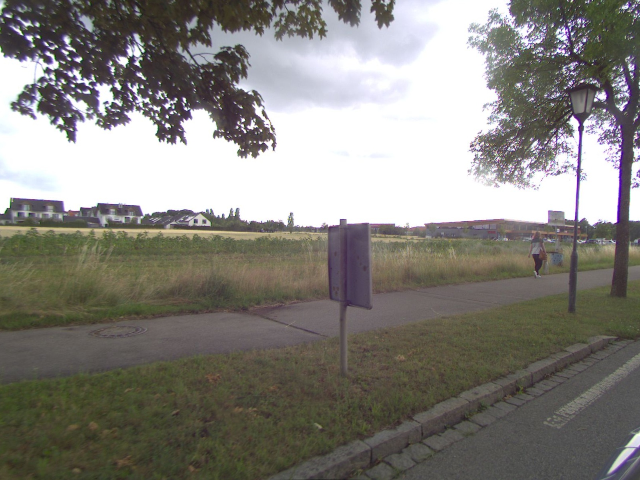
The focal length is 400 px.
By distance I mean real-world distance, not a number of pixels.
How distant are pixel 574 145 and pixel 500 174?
2682mm

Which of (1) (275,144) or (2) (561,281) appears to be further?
(2) (561,281)

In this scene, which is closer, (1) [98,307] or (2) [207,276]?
(1) [98,307]

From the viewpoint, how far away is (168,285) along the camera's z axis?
26.8 ft

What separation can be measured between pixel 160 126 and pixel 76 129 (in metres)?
0.84

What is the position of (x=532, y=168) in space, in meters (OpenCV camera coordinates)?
(6.70, -2.17, 12.42)

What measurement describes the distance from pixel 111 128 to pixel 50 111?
1.95 feet

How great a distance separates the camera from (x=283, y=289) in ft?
29.2

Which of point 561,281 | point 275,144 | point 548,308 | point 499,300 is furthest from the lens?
point 561,281

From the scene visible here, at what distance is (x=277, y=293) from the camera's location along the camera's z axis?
877 centimetres

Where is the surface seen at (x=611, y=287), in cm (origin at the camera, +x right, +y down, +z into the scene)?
(823, 130, 1116)

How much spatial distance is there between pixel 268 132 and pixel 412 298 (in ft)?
21.2

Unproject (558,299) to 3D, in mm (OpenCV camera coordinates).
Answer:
(5385, 1284, 8943)

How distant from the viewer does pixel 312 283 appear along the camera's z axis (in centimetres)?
995

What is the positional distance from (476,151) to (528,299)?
4651mm

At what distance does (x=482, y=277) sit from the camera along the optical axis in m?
13.4

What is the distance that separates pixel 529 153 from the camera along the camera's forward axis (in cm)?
1248

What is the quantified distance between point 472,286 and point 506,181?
10.1 feet

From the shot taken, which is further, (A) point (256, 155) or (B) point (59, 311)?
(B) point (59, 311)

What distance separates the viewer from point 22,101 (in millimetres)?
4022

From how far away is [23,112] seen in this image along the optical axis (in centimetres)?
414

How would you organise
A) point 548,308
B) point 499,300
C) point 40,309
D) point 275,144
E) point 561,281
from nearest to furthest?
point 275,144 < point 40,309 < point 548,308 < point 499,300 < point 561,281

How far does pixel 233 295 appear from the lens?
8.18 metres
